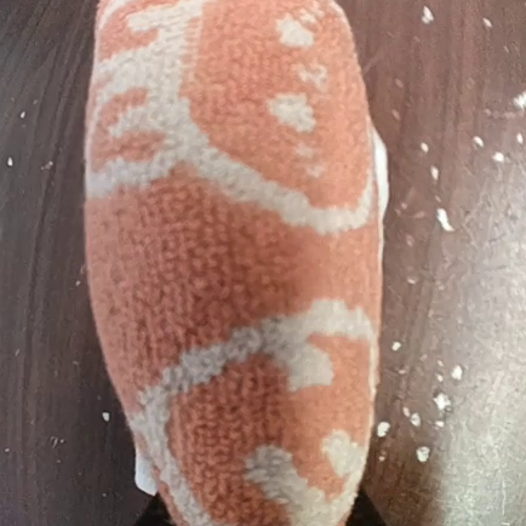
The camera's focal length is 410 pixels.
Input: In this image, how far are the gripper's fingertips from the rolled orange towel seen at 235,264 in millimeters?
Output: 66
